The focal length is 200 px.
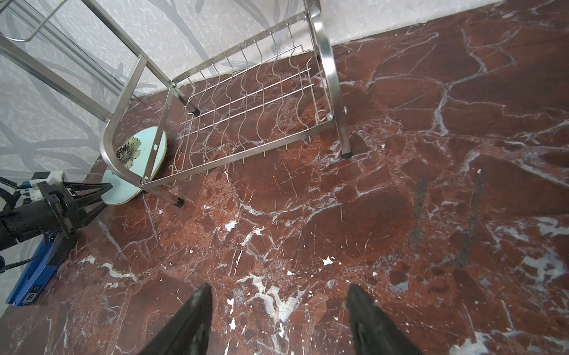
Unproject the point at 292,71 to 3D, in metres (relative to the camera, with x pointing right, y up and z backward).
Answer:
(0.034, 0.216, -0.430)

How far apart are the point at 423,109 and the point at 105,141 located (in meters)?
0.453

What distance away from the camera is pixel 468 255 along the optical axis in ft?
0.654

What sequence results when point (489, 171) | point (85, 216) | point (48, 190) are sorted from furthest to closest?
1. point (85, 216)
2. point (48, 190)
3. point (489, 171)

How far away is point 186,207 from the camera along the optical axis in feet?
1.240

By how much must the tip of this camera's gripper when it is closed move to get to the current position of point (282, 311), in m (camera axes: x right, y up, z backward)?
(0.008, -0.099, -0.146)

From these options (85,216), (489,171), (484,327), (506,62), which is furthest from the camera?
(85,216)

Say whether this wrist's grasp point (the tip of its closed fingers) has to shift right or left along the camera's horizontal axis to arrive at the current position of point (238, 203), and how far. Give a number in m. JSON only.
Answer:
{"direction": "left", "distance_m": 0.064}

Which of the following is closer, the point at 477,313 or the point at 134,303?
the point at 477,313

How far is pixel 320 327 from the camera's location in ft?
0.721

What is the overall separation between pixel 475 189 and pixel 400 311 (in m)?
0.149

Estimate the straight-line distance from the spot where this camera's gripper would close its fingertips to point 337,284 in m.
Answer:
0.167

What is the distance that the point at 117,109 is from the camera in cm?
31.2

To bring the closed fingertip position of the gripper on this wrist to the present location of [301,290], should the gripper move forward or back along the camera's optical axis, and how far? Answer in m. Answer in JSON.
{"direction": "forward", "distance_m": 0.148}

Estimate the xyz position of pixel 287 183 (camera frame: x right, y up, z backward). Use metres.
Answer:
(0.017, -0.007, -0.314)

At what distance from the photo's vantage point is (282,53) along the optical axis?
45.4cm

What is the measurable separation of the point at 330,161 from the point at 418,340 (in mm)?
208

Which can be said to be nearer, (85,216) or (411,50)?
(411,50)

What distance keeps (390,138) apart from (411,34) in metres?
0.207

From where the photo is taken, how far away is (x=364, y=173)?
10.83 inches

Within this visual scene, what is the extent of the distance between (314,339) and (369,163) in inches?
8.34

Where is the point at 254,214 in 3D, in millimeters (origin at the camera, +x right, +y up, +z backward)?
(-36, -52, -314)

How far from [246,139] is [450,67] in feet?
1.115

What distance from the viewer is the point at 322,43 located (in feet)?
0.633

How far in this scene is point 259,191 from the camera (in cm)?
32.9

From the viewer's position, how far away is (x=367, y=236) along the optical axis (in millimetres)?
241

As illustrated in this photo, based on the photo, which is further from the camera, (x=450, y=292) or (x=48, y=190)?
(x=48, y=190)
